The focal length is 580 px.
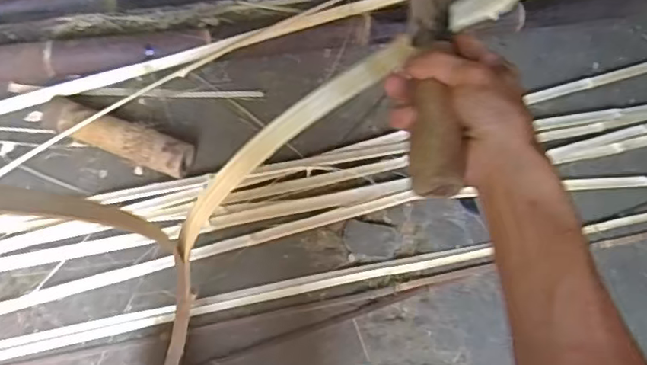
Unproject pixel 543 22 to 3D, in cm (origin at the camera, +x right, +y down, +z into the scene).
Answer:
(53.7, -39.3, 147.3)

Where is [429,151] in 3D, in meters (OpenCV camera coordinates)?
(0.065, -0.019, 0.364)

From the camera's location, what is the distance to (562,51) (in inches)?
57.83

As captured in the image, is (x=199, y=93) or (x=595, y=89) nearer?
(x=199, y=93)

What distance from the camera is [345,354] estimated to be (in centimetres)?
114.2

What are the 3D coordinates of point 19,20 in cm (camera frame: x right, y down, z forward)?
(-72.0, -38.2, 132.5)

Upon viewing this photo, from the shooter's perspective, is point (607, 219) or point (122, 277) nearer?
point (122, 277)

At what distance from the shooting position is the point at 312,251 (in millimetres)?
1220

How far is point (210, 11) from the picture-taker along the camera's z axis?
56.49 inches

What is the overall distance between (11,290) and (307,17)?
34.21 inches

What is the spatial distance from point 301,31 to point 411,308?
0.665 meters

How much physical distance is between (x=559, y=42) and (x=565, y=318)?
131.1cm

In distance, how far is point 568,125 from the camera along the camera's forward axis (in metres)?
1.391

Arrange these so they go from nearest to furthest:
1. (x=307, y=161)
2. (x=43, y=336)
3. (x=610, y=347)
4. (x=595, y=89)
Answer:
(x=610, y=347) < (x=43, y=336) < (x=307, y=161) < (x=595, y=89)

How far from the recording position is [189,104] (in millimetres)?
1304

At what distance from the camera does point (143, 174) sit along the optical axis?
124.5 centimetres

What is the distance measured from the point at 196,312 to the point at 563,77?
105.0 centimetres

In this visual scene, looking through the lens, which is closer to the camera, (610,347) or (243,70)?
(610,347)

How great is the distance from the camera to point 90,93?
126.6 cm

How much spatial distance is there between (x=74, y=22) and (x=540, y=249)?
134.4 centimetres

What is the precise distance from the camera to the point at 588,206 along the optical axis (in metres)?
1.332

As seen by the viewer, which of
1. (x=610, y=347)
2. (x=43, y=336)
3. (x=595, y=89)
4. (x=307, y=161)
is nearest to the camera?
(x=610, y=347)

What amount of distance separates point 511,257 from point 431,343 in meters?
0.874
